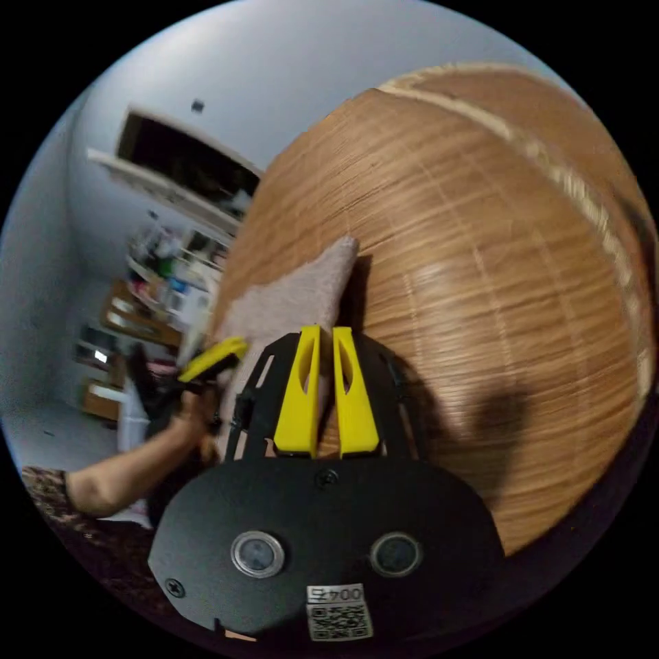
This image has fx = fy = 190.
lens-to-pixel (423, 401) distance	0.171 m
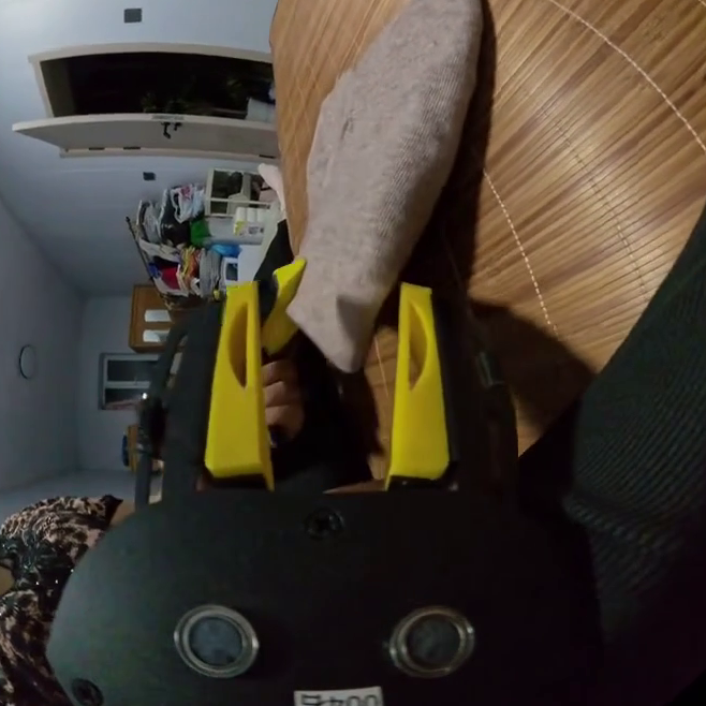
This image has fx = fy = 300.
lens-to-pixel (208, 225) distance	3.399 m
